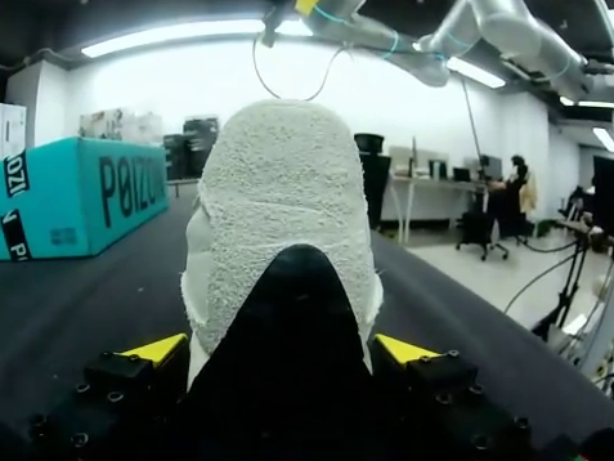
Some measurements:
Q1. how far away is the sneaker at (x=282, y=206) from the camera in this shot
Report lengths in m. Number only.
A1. 0.1

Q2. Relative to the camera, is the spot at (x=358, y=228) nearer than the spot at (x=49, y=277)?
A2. Yes

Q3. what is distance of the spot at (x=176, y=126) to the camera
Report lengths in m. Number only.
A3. 2.7

